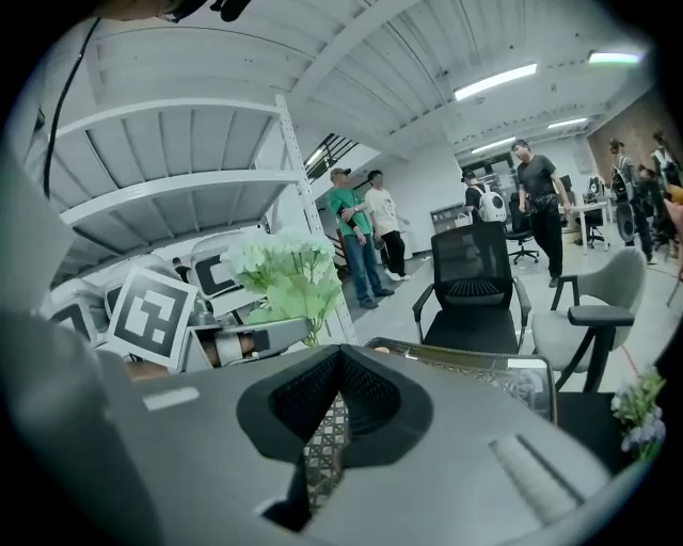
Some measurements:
Give the pixel coordinates of a black office chair.
(476, 286)

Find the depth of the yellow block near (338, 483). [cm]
I don't see a yellow block.

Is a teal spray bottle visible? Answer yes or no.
no

